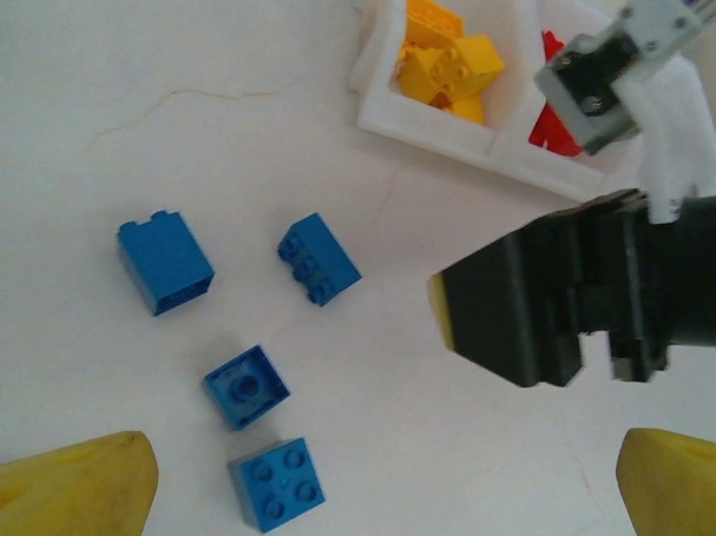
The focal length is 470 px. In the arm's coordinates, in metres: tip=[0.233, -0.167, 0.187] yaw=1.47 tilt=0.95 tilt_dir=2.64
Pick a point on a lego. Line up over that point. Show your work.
Lego: pixel (276, 483)
Spot straight below the gripper: (239, 467)
Gap right in the image: about 0.017 m
Gap up in the image: about -0.006 m
Image right, in the arm's axes = (cos(yaw), sin(yaw)) = (cos(1.47), sin(1.47)) = (0.101, 0.995)
Image up, in the arm's axes = (-sin(yaw), cos(yaw)) = (-0.995, 0.101)
Move = gap right * image right + gap up * image up = 0.017 * (0.101, 0.995) + (-0.006) * (-0.995, 0.101) = (0.008, 0.016) m
Goal = tip + move = (0.233, -0.167) + (0.008, 0.016) = (0.241, -0.151) m
Length of the move = sqrt(0.008^2 + 0.016^2) = 0.018 m
Lined up already (within 0.02 m)? 0.018 < 0.02, so yes
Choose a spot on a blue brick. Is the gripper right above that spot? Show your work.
Blue brick: pixel (323, 268)
Spot straight below the gripper: (239, 467)
Gap right in the image: about 0.036 m
Gap up in the image: about 0.106 m
Image right, in the arm's axes = (cos(yaw), sin(yaw)) = (cos(1.47), sin(1.47)) = (0.101, 0.995)
Image up, in the arm's axes = (-sin(yaw), cos(yaw)) = (-0.995, 0.101)
Move = gap right * image right + gap up * image up = 0.036 * (0.101, 0.995) + 0.106 * (-0.995, 0.101) = (-0.102, 0.047) m
Goal = tip + move = (0.233, -0.167) + (-0.102, 0.047) = (0.131, -0.120) m
Length of the move = sqrt((-0.102)^2 + 0.047^2) = 0.112 m
Lined up (within 0.02 m)? 0.112 >= 0.02, so no
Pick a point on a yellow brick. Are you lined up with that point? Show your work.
Yellow brick: pixel (470, 64)
Spot straight below the gripper: (239, 467)
Gap right in the image: about 0.126 m
Gap up in the image: about 0.268 m
Image right, in the arm's axes = (cos(yaw), sin(yaw)) = (cos(1.47), sin(1.47)) = (0.101, 0.995)
Image up, in the arm's axes = (-sin(yaw), cos(yaw)) = (-0.995, 0.101)
Move = gap right * image right + gap up * image up = 0.126 * (0.101, 0.995) + 0.268 * (-0.995, 0.101) = (-0.254, 0.152) m
Goal = tip + move = (0.233, -0.167) + (-0.254, 0.152) = (-0.021, -0.015) m
Length of the move = sqrt((-0.254)^2 + 0.152^2) = 0.296 m
Lined up (within 0.02 m)? 0.296 >= 0.02, so no
